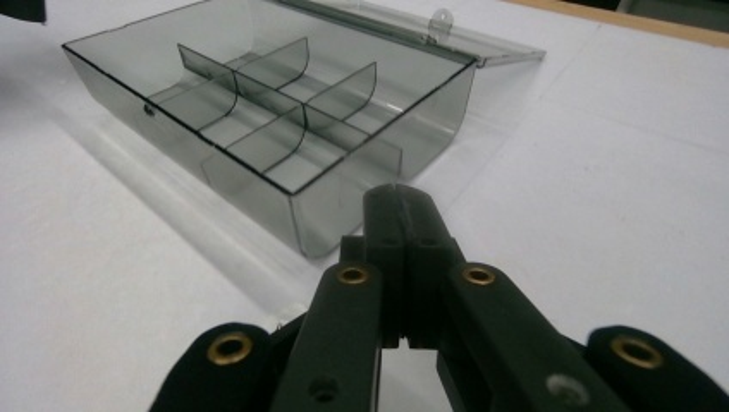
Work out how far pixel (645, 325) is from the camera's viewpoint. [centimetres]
It's 13.3 centimetres away.
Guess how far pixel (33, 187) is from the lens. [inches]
About 7.3 inches.
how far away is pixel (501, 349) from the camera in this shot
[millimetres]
Close to 49 millimetres.
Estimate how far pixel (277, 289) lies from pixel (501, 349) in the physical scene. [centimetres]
The distance is about 10.9 centimetres.
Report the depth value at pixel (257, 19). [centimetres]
27.0 centimetres.
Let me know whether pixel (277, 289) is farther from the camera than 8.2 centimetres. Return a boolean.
true
